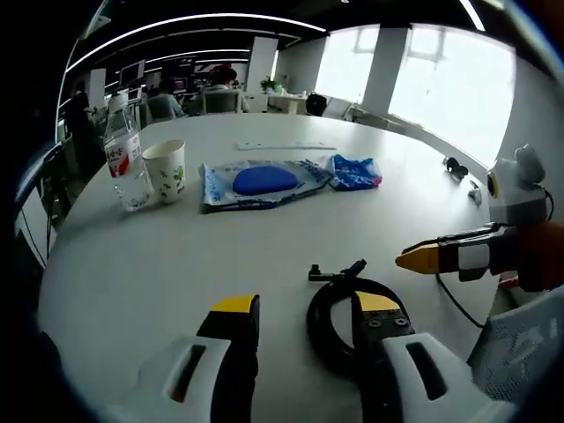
[INFO] the point at (343, 77) distance to camera: 2.98 metres.
[INFO] the point at (308, 219) range from camera: 0.26 metres.
[INFO] depth reading for the point at (331, 106): 2.15 metres.
[INFO] nearer the camera, the point at (212, 98) or the point at (399, 74): The point at (212, 98).
[INFO] the point at (179, 151)/the point at (283, 108) farther from lens: The point at (283, 108).
[INFO] d(the point at (308, 219), the point at (331, 106)): 2.44 metres.
[INFO] the point at (212, 98) → the point at (179, 151) length: 1.95 metres.
[INFO] dist the point at (399, 74) to the point at (283, 108): 2.88 metres.
